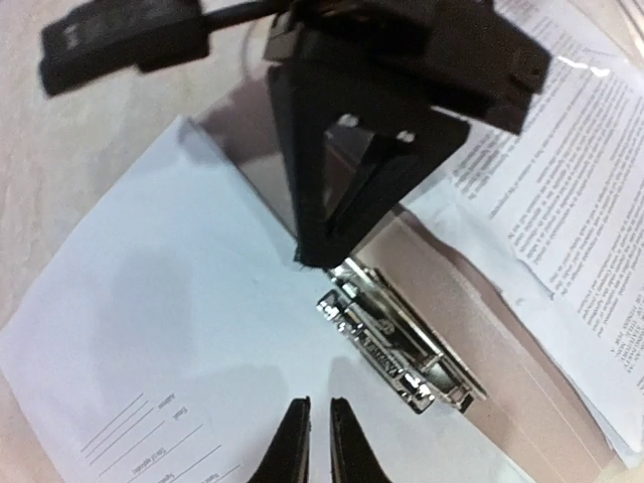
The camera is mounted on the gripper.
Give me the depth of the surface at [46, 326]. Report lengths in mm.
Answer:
approximately 162 mm
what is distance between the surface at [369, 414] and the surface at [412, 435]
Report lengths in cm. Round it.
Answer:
approximately 2 cm
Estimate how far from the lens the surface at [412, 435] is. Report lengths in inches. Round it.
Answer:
approximately 5 in
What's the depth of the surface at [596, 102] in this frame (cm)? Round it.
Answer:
approximately 15 cm
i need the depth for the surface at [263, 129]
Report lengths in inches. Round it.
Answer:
approximately 7 in
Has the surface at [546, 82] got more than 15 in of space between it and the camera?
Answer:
no
